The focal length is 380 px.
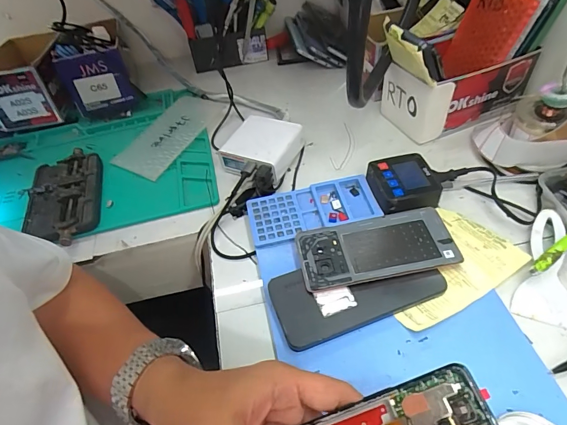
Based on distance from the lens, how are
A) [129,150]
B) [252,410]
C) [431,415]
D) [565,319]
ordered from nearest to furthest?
[431,415] < [252,410] < [565,319] < [129,150]

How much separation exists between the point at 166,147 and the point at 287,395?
423mm

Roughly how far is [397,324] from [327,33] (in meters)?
0.561

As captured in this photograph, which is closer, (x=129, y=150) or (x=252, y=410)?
(x=252, y=410)

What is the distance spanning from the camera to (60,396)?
0.280 m

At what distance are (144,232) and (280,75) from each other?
0.430 metres

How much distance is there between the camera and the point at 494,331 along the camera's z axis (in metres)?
0.346

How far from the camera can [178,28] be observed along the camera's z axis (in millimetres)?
739

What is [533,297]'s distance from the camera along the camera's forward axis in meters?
0.366

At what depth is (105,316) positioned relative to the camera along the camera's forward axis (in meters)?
0.340

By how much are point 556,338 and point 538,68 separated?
14.76 inches

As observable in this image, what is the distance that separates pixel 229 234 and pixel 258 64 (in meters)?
0.419

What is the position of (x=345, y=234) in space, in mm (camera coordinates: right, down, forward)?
(67, 24, 409)

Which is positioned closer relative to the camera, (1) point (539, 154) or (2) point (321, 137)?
(1) point (539, 154)

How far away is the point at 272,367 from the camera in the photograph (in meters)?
0.252

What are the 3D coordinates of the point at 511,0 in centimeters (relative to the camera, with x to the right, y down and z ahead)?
(27.4, -25.4, 45.5)

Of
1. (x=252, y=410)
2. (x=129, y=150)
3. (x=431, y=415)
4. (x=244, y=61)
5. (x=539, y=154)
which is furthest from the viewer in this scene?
(x=244, y=61)

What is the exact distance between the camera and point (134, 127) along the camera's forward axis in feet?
2.059

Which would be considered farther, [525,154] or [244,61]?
[244,61]

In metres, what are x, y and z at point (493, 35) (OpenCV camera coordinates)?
(0.267, -0.226, 0.483)

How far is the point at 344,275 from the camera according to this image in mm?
376

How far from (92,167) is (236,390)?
0.432m

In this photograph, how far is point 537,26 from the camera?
46.8 cm
